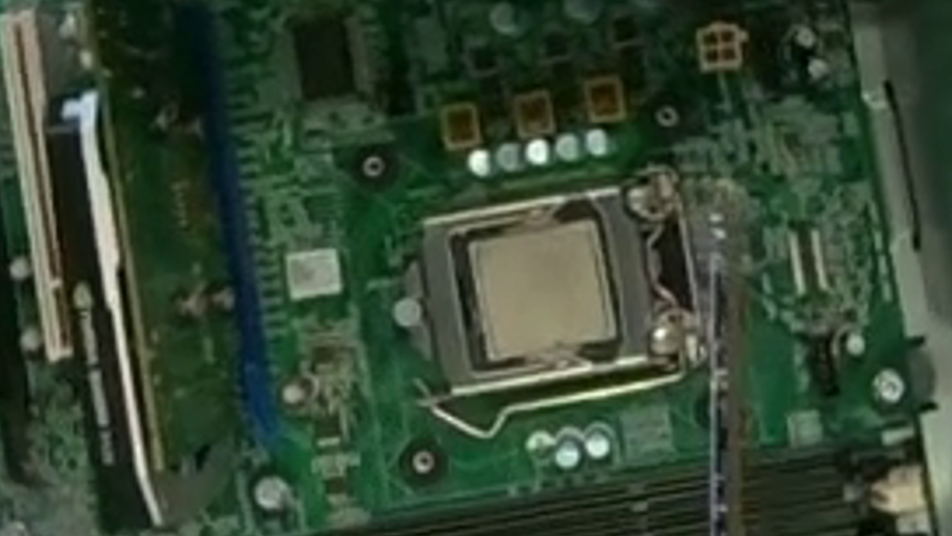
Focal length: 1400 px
Q1. For a two-finger grasp, how wide is the CPU socket? Roughly is fine.
A1. roughly 0.05 m

Q2. What is the maximum extent of the CPU socket? Roughly is fine.
A2. roughly 0.07 m

Q3. How far does the camera sit from the CPU socket? Roughly is fine.
A3. roughly 0.34 m

